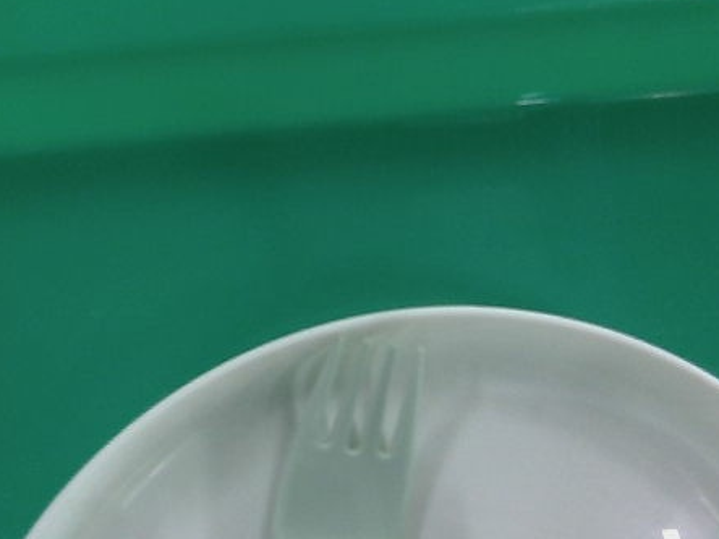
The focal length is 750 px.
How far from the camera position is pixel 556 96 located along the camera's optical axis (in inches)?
6.59

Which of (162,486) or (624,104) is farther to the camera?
(624,104)

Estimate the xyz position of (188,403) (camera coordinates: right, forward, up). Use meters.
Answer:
(-0.032, 0.139, -0.025)

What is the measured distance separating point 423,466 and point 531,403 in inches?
1.00

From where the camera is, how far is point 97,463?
13.4 cm

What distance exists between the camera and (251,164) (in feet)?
0.528

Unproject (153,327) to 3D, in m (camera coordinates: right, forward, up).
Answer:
(-0.044, 0.158, -0.013)

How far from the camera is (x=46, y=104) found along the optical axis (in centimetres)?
14.4

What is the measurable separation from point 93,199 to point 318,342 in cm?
5.8

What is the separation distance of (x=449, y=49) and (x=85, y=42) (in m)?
0.068

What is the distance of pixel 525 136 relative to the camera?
6.60 inches

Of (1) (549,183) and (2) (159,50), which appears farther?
(1) (549,183)

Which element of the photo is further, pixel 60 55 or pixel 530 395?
pixel 530 395

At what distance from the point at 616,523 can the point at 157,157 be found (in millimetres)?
122

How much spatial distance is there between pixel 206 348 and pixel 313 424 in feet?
0.095

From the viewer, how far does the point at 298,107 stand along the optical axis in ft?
0.518

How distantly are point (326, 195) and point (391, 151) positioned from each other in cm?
1.7

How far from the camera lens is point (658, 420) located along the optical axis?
0.514 ft

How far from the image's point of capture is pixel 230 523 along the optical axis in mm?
149

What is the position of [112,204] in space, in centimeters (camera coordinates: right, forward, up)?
(-5.3, 15.8, 1.4)

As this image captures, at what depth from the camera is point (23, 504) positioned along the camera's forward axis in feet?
0.508
